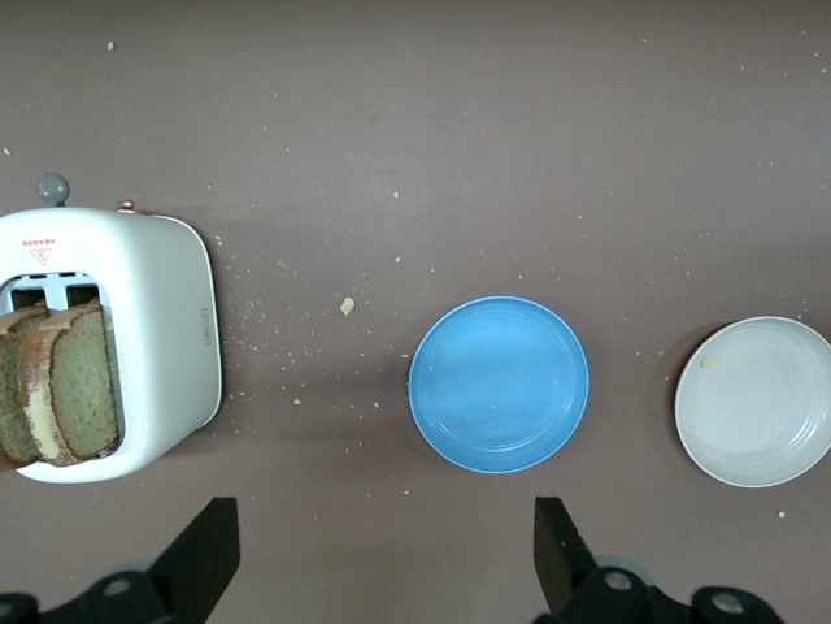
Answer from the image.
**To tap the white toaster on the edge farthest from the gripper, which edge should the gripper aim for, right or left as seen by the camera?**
Left.

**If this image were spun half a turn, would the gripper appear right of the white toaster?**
No.

